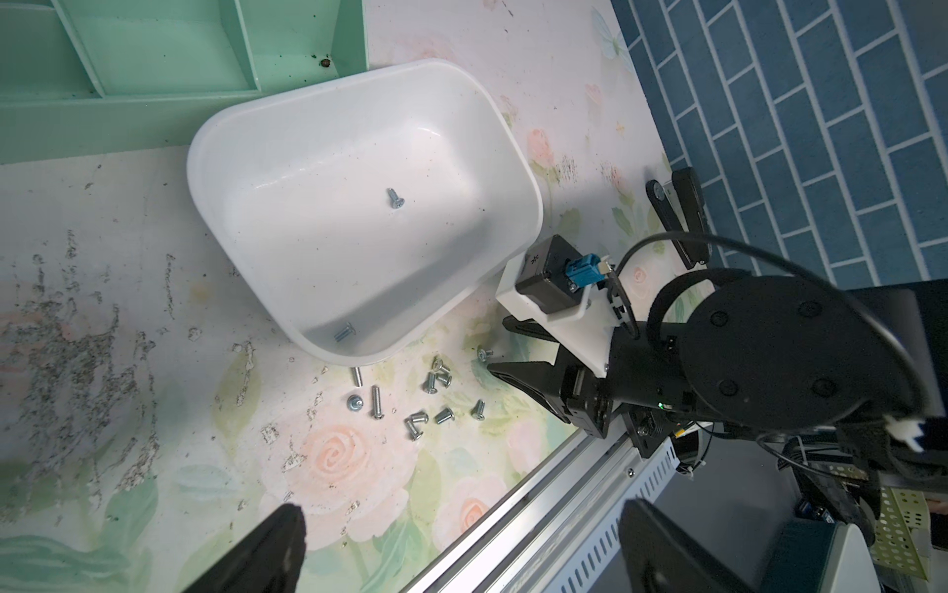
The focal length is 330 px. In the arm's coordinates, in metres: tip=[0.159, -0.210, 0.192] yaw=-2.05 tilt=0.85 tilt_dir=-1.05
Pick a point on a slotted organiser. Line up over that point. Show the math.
Slotted organiser: at (116, 72)
Spot straight below the gripper: (337, 434)
Error right in the image ≈ -0.142 m
Error up in the image ≈ 0.202 m
Image right, in the arm's axes = (cos(yaw), sin(yaw)) = (cos(-2.05), sin(-2.05)) = (-0.461, -0.887)
Image up, in the arm's axes = (-sin(yaw), cos(yaw)) = (0.887, -0.461)
Move = error right × image right + error up × image up = -0.142 × (-0.461, -0.887) + 0.202 × (0.887, -0.461) = (0.245, 0.033) m
New position = tip + move = (0.159, -0.210) + (0.245, 0.033) = (0.404, -0.177) m
Length of the move = √(0.245² + 0.033²) = 0.247 m
Already lined up (within 0.02 m)? 0.247 ≥ 0.02, so no
